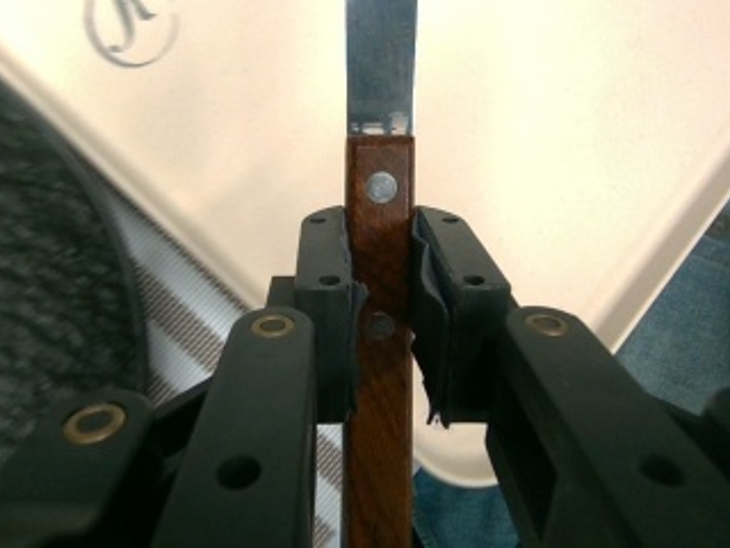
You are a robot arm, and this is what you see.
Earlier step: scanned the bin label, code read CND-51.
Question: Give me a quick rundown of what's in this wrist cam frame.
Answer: A black two-jaw gripper is closed around a riveted wooden handle with a flat metal blade, over a pale cream-pink tray-like surface with a circled letter mark. Blue denim shows at the right and bottom. On the left there's a dark textured object and some grey-and-white striped material.

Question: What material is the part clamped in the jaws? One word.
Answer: Wood

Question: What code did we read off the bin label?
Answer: The bin label code was CND-51.

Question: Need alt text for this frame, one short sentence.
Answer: A black gripper holds a wooden-handled metal blade over a pale tray.

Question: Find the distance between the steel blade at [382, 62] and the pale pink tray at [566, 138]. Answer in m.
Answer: 0.145 m

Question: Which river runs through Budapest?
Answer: The Danube

